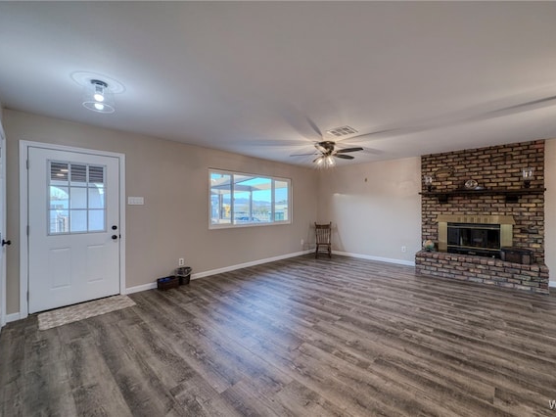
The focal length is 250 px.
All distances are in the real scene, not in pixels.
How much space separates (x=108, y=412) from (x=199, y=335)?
1.00 meters

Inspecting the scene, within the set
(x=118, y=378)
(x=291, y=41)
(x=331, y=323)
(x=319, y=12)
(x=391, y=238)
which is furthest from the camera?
(x=391, y=238)

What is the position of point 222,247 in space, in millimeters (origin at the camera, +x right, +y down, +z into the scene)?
(-1105, 785, 5092)

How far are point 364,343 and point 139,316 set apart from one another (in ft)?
8.69

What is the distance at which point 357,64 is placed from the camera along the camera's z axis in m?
1.94

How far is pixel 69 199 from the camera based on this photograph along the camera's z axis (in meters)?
3.52

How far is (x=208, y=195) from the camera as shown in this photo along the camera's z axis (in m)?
4.88

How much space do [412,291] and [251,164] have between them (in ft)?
13.0

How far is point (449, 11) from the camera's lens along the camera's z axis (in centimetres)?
139

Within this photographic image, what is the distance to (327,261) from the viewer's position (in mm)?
5923

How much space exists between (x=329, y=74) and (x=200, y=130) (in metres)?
2.27

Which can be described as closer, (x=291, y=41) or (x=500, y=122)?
(x=291, y=41)

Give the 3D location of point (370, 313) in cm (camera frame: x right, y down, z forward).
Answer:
(117, 132, 305)

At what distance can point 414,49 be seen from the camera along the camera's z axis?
5.69 ft

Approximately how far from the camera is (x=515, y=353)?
84.5 inches

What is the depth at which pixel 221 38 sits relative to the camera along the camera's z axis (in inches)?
67.4

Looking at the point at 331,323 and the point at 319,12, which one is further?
the point at 331,323

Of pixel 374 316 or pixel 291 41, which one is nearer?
pixel 291 41

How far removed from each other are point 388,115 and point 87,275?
179 inches

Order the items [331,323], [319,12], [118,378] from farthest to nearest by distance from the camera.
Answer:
[331,323]
[118,378]
[319,12]

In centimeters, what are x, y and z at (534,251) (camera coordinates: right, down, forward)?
(447, 74, 406)

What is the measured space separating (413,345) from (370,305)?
37.5 inches

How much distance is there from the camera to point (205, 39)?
1.73 metres
